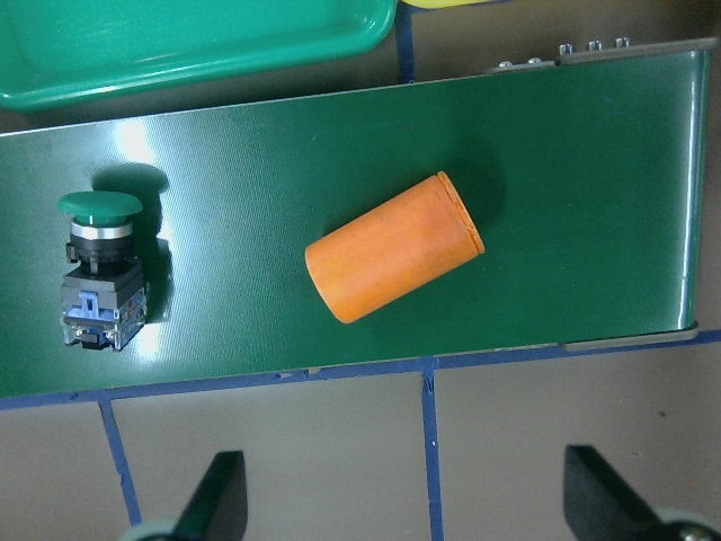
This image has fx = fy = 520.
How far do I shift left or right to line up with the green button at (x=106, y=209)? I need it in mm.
left by 139 mm

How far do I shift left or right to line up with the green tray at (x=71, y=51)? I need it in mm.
left by 190 mm

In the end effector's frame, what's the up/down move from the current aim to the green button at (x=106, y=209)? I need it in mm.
up by 77 mm

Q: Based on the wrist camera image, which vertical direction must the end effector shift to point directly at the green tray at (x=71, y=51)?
up

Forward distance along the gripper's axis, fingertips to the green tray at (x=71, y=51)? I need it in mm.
178 mm

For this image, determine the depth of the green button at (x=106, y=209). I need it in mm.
260 mm

